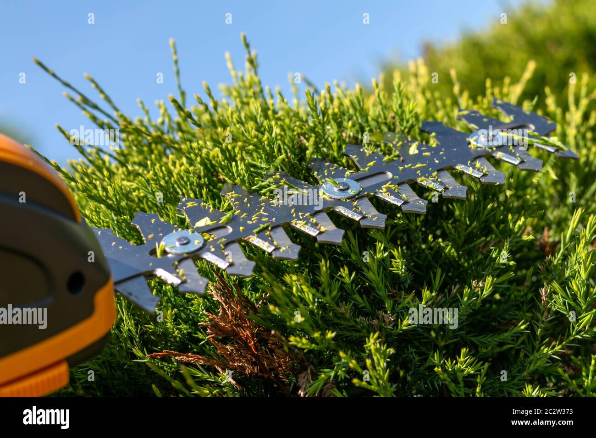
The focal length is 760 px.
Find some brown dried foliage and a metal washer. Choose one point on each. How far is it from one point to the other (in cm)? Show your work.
Brown dried foliage: pixel (244, 341), depth ≈ 31.0 cm
Metal washer: pixel (182, 242), depth ≈ 28.7 cm
Gap in the image plane ≈ 4.7 cm
Depth gap = 31.0 - 28.7 = 2.3 cm
Straight-line distance = √(gap in the image plane² + depth gap²) = √(4.7² + 2.3²) = 5.2 cm
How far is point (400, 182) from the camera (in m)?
0.32
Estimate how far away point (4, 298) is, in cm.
24.7
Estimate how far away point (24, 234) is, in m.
0.24
